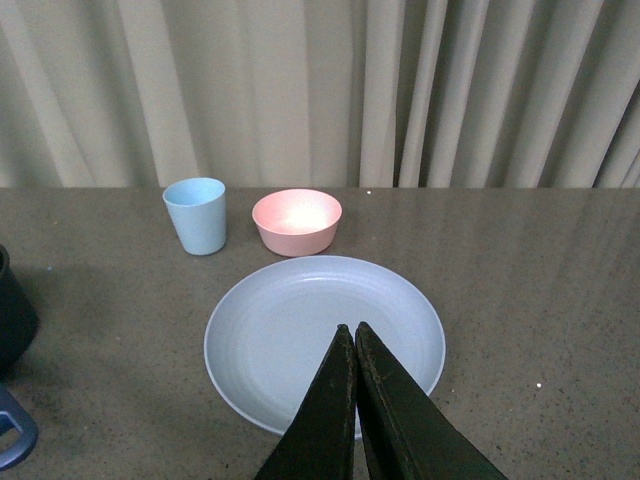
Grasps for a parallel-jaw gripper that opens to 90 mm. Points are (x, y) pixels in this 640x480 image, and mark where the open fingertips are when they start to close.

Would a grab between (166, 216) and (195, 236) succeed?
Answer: Yes

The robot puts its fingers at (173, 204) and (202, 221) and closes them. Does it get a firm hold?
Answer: No

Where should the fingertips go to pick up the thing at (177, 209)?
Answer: [[169, 230], [233, 211]]

